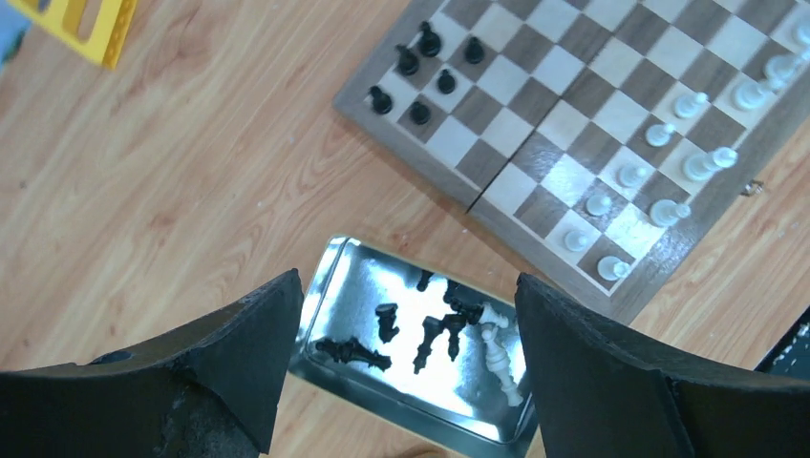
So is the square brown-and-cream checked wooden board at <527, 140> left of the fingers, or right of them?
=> right
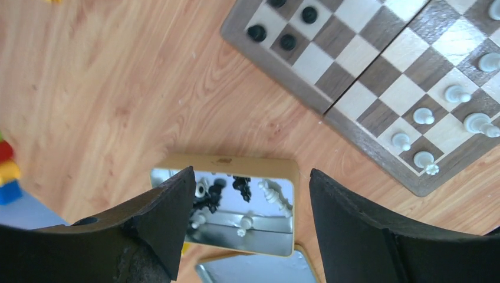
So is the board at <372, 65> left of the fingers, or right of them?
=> right
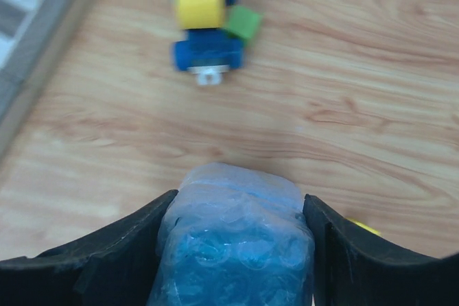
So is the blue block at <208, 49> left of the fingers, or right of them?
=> left
